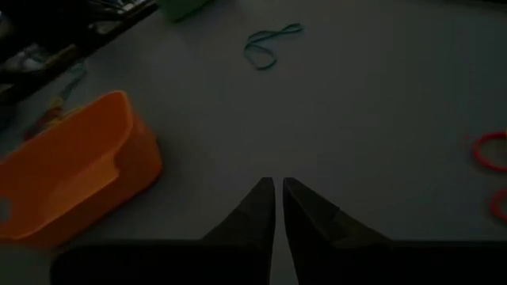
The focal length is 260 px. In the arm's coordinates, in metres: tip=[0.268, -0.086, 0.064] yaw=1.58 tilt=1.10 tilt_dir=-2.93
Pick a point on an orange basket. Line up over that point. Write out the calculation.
Orange basket: pixel (83, 166)
Where the gripper would land: (315, 244)
Error right in the image ≈ -0.247 m
Error up in the image ≈ 0.111 m
Image right, in the arm's axes = (cos(yaw), sin(yaw)) = (cos(1.58), sin(1.58)) = (-0.009, 1.000)
Image up, in the arm's axes = (-sin(yaw), cos(yaw)) = (-1.000, -0.009)
Move = error right × image right + error up × image up = -0.247 × (-0.009, 1.000) + 0.111 × (-1.000, -0.009) = (-0.109, -0.248) m
Target = tip + move = (0.268, -0.086) + (-0.109, -0.248) = (0.159, -0.334) m
Distance to move = √((-0.109)² + (-0.248)²) = 0.271 m
Lined up to begin with (within 0.02 m)? 0.271 ≥ 0.02, so no
